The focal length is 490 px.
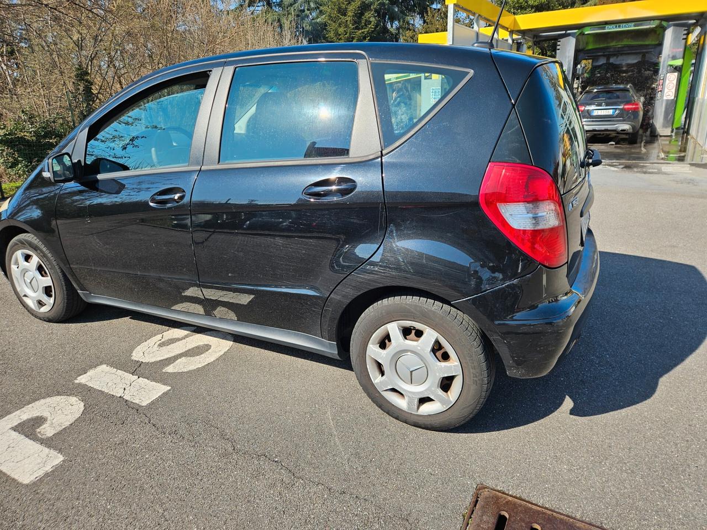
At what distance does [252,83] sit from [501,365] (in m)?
2.20

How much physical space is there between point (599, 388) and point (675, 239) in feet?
11.6

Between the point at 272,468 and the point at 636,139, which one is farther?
the point at 636,139

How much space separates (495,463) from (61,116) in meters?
11.8

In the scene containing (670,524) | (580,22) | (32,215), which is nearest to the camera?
(670,524)

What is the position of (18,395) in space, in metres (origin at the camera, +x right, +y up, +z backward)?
(-1.94, -0.75, -2.82)

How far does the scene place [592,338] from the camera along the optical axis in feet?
10.6

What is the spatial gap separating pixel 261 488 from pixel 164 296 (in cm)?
145

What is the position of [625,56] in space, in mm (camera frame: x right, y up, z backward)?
(12470, 9558, -22391)

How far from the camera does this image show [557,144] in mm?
2113

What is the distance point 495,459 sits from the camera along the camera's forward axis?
7.27ft

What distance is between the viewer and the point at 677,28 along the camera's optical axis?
16625 mm

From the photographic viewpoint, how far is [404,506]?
6.49 feet

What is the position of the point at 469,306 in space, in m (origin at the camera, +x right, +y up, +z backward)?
(0.50, -0.18, -2.12)

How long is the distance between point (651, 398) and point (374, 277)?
1664mm

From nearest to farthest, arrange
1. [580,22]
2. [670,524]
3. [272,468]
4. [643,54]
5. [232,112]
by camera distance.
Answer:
[670,524] → [272,468] → [232,112] → [580,22] → [643,54]

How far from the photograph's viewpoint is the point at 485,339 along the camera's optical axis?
224cm

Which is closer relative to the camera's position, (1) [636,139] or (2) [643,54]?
(1) [636,139]

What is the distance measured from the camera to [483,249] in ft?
6.75

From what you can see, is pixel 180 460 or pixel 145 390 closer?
pixel 180 460

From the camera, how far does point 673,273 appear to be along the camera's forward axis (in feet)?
14.2

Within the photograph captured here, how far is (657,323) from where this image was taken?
11.2 ft

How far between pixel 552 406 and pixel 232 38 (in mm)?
16609
